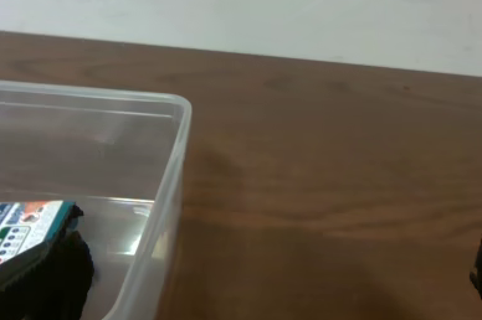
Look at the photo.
Question: do i go right to grab the container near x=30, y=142? Write 1 for yes and 0 for no.
Answer: 0

Question: If the hand keeps moving straight where it points, how far until the fingertips are level with the container, in millimeters? Roughly is fine. Leave out the unit.
Answer: 197

